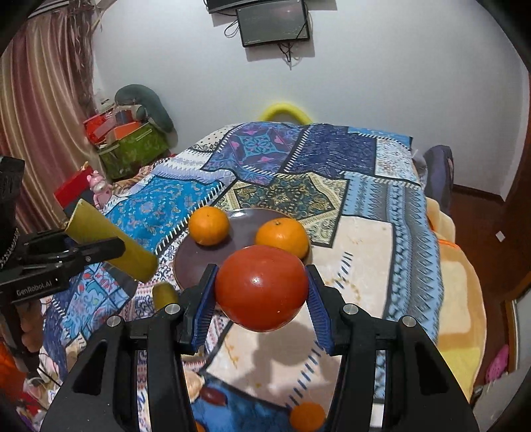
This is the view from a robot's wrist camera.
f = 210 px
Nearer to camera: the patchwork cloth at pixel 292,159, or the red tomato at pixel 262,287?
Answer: red tomato
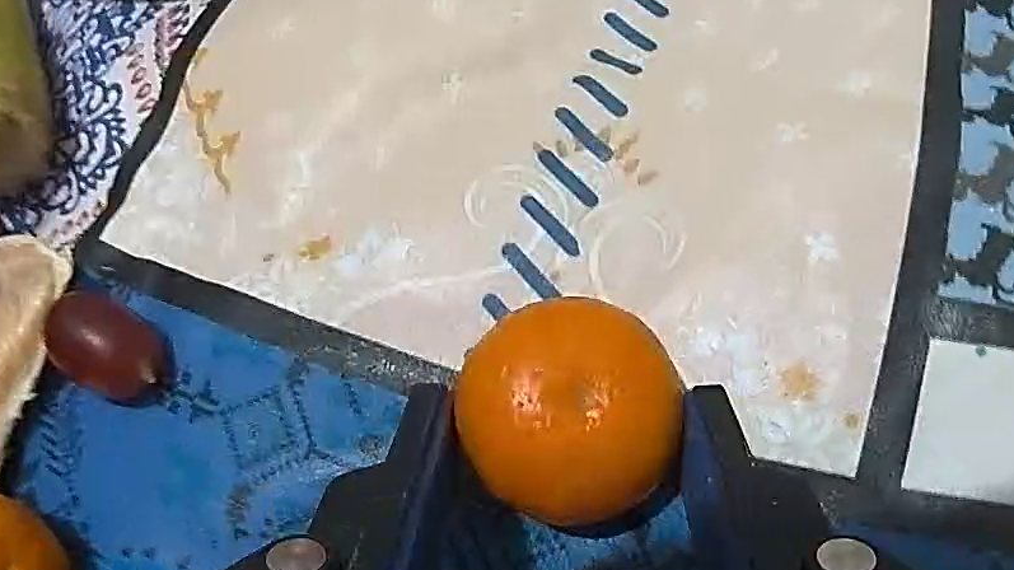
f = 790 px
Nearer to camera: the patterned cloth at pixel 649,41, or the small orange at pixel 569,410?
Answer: small orange
